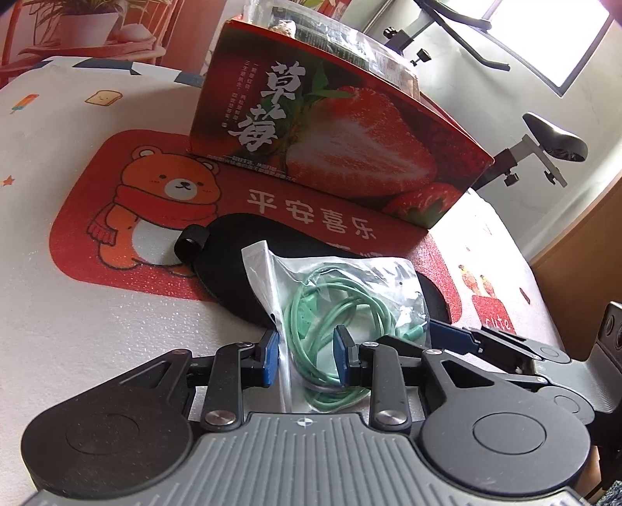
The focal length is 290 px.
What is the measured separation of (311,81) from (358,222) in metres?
0.148

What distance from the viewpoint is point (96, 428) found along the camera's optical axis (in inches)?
1.81

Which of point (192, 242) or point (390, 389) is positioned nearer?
point (390, 389)

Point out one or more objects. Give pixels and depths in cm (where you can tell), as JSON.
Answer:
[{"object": "black eye mask", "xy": [233, 257], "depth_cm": 19.3}, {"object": "red strawberry box", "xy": [334, 144], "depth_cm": 24.9}, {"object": "exercise bike", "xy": [544, 144]}, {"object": "mat", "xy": [117, 195], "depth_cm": 18.2}]

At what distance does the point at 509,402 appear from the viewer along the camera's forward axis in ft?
0.184

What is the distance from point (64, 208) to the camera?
0.153 metres

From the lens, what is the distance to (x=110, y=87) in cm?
26.0

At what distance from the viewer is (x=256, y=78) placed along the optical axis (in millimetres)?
193

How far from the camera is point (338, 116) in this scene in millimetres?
226

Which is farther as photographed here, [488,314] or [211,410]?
[488,314]

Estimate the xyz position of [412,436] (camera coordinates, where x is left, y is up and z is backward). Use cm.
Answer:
(-2.5, -4.0, -5.6)

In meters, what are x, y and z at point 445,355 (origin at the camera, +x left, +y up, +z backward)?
(-0.051, -0.034, -0.093)

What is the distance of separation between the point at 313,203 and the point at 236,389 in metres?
0.227

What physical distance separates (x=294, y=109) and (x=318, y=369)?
0.649 ft

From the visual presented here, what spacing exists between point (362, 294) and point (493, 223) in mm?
543

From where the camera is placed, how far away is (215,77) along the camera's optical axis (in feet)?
0.613

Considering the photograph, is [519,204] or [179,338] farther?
[519,204]

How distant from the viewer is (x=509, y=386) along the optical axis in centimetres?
6.3
